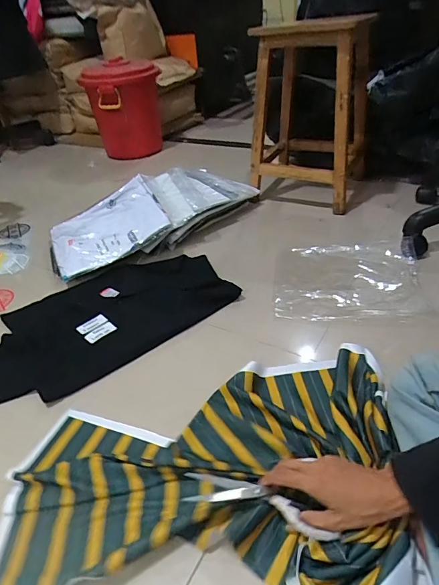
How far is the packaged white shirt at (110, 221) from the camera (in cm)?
109.2
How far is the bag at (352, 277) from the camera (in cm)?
91.4
